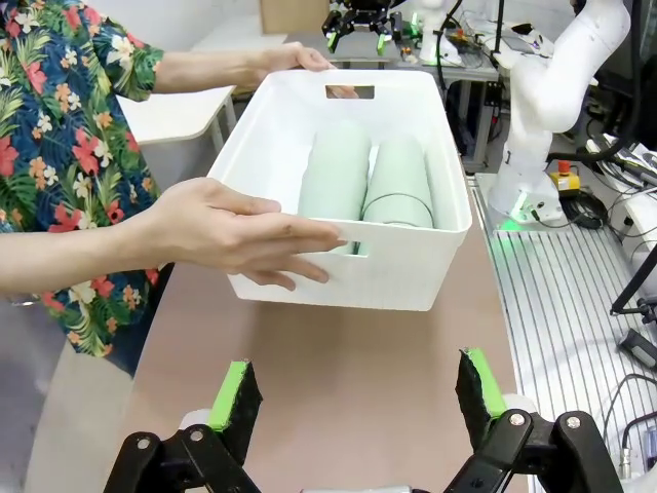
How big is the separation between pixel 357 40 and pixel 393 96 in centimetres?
166.4

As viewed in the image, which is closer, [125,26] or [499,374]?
[499,374]

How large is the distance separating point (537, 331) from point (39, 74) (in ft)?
3.311

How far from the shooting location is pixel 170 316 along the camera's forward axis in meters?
0.611

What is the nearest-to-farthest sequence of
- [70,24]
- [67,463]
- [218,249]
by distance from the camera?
[218,249] < [70,24] < [67,463]

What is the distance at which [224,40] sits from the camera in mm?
2140

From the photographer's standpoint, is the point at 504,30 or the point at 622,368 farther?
the point at 504,30

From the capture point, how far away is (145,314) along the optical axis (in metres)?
0.672

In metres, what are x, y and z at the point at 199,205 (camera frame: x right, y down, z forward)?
(-0.105, -0.039, 0.287)

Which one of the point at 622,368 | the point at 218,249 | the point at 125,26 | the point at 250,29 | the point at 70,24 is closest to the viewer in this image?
the point at 218,249

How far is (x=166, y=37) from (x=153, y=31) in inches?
5.98

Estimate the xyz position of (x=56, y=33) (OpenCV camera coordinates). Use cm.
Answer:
(-42.2, -34.1, 38.7)

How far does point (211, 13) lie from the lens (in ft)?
7.971

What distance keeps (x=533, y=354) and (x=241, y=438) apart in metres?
0.718

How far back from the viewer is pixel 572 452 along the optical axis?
68 mm

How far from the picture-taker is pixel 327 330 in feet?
1.904

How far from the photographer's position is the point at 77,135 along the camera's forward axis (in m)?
0.464

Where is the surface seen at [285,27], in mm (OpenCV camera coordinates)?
(-275, -1420, 2023)

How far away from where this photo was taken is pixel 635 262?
2.571 ft

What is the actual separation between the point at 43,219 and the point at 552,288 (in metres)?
1.008

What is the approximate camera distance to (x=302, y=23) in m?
2.001

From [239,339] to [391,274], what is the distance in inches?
12.23

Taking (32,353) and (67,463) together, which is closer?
(67,463)
